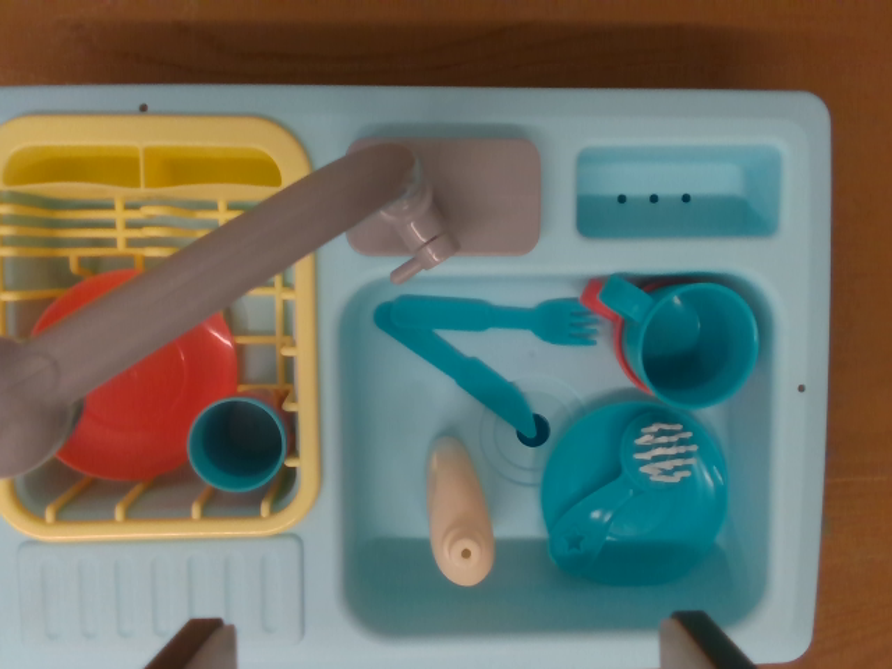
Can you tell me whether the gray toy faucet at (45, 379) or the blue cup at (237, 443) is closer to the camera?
gray toy faucet
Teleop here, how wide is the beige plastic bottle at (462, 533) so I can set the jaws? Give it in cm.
2.6
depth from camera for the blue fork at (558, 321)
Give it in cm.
44.8
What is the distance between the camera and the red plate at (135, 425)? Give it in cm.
41.4
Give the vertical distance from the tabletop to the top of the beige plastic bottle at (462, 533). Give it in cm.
14.3
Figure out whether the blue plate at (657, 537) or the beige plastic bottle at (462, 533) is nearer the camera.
beige plastic bottle
